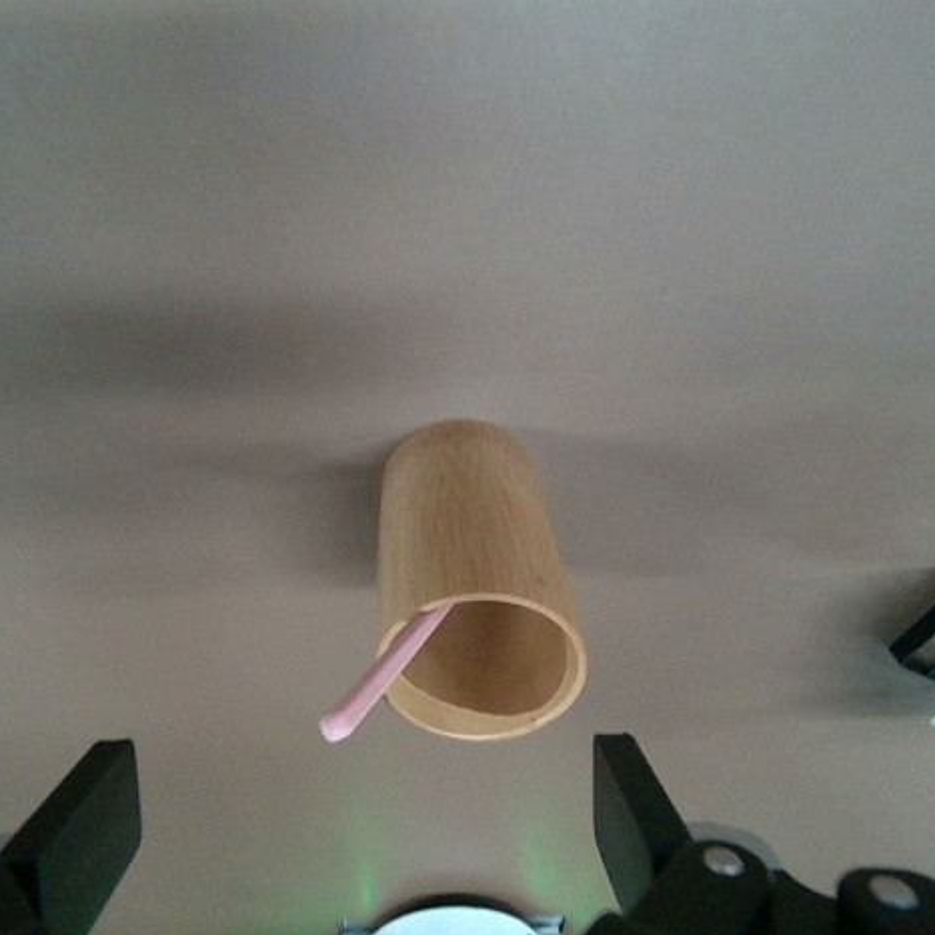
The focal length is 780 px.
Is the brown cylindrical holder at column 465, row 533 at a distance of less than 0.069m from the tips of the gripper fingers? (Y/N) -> N.
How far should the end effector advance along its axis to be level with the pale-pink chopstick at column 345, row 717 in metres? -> About 0.055m.
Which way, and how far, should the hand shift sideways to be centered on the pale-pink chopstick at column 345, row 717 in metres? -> Left by 0.010m.
